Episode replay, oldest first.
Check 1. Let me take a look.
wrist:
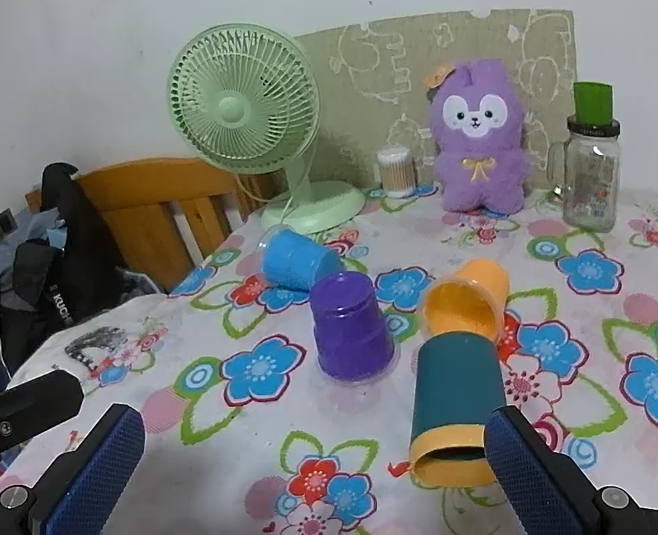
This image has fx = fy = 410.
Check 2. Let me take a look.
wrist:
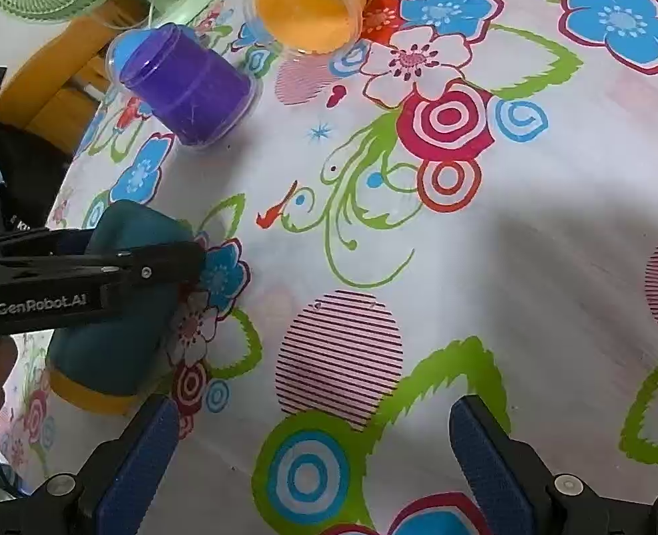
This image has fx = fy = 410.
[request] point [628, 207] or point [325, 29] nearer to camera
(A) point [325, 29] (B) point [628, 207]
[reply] (B)
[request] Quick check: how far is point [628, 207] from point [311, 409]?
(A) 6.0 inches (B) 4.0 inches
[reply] (A)
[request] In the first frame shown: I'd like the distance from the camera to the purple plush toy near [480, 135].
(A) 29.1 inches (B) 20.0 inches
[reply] (B)
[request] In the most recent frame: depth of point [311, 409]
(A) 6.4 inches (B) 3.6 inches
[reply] (A)
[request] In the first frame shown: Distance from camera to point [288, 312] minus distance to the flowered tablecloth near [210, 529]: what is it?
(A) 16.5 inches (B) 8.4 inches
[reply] (B)
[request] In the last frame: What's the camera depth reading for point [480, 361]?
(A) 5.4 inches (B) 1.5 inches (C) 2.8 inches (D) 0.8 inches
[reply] (A)
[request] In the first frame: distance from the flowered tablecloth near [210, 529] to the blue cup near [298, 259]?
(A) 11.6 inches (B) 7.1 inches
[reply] (A)
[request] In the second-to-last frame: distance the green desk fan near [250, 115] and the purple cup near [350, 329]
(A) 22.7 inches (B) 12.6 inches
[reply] (B)
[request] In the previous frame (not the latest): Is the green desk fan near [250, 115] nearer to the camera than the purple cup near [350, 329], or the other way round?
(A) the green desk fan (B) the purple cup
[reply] (B)
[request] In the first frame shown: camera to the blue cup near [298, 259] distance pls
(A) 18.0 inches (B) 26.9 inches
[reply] (A)
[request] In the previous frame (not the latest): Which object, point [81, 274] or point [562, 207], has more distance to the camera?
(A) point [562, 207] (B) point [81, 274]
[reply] (B)
